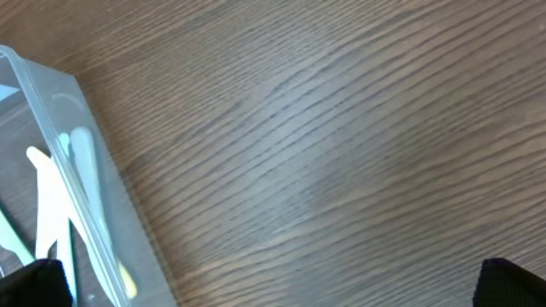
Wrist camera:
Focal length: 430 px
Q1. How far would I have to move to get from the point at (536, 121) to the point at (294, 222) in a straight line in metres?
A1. 0.218 metres.

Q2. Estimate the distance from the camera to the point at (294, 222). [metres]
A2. 0.391 metres.

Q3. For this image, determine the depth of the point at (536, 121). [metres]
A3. 0.353 metres.

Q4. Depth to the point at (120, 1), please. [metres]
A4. 0.409 metres.

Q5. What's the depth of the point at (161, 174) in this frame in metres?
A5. 0.410 metres.

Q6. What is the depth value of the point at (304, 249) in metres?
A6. 0.391 metres.

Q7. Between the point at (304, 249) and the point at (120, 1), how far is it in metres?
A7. 0.294 metres.

